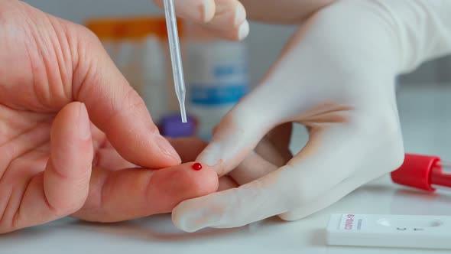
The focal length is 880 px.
width of the plastic container at <213, 76>? Around 3.7 centimetres across.
Width of the red plastic cap at <416, 171> please. Roughly 1.8 centimetres.
Compute the depth of the purple cap at <177, 126> in camera coordinates. 47.8 centimetres from the camera.
At what distance from the camera does the red plastic cap at <416, 171> appear? Around 31.3 centimetres.
how far away is the plastic container at <213, 76> from the camera in this shot Roughly 52.4 centimetres from the viewpoint.
